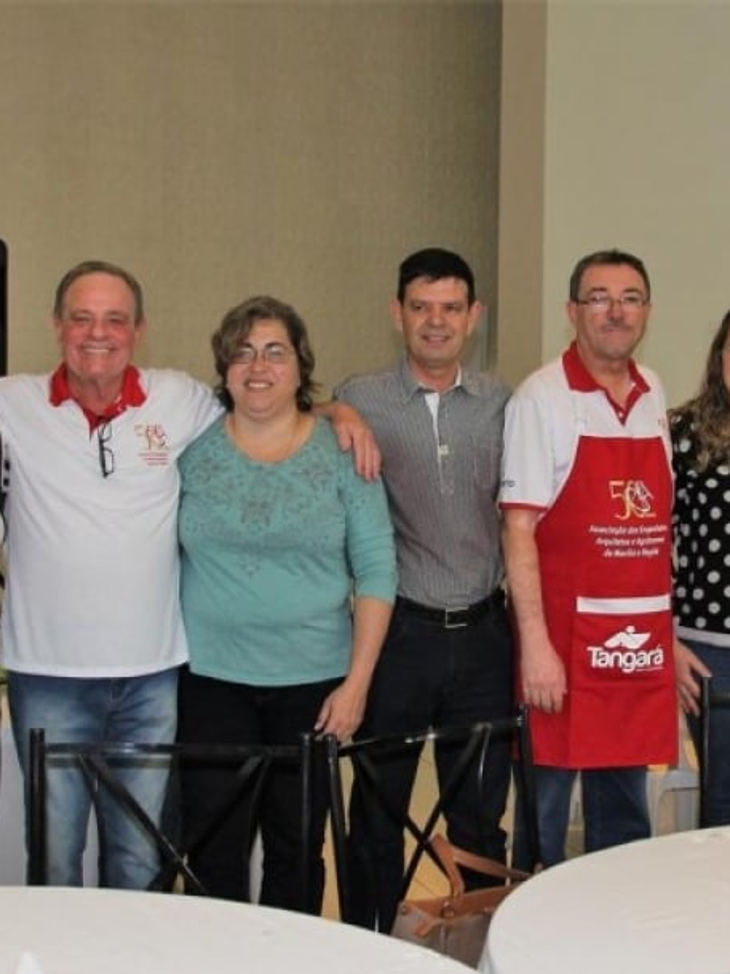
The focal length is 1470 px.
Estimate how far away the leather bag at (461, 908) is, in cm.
219.9
